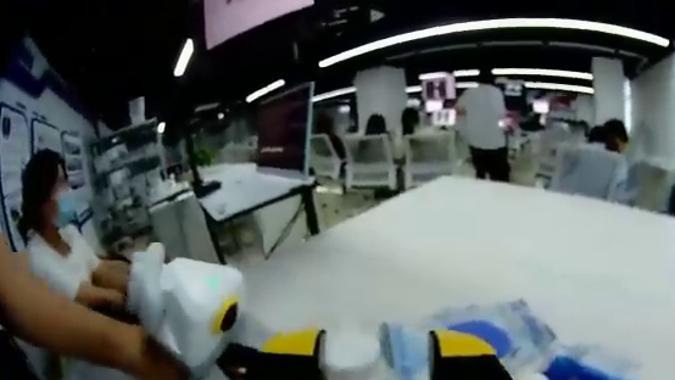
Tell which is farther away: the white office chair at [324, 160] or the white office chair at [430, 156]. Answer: The white office chair at [324, 160] is farther.
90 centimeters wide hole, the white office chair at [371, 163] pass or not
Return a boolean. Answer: True
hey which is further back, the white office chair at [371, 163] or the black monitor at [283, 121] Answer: I'd go with the white office chair.
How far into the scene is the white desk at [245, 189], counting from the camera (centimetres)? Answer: Roughly 65.0 centimeters.
